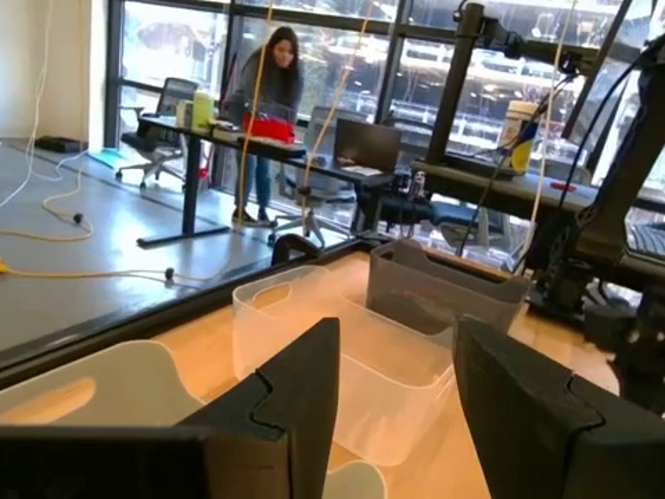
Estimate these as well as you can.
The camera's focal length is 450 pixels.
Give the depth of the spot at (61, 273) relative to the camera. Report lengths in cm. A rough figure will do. 220 cm
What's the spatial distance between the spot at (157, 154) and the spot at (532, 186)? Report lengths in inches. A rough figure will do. 133 in
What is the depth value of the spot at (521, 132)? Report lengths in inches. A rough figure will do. 50 in
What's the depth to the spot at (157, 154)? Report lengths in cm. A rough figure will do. 375 cm
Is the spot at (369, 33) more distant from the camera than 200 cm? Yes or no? Yes
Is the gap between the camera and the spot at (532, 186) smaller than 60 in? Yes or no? Yes
